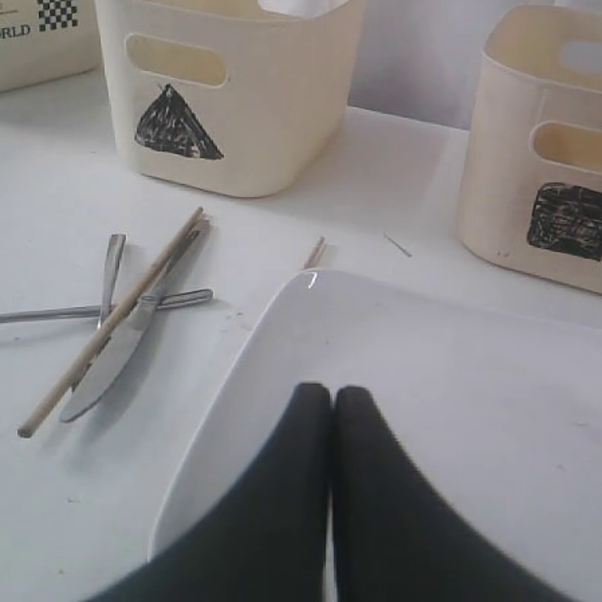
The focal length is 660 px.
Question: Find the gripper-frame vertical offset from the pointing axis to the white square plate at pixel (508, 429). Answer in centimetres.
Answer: Down: 14.0 cm

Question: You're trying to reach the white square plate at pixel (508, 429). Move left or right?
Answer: Right

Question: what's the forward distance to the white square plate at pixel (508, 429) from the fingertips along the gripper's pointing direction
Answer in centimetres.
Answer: ~19.6 cm

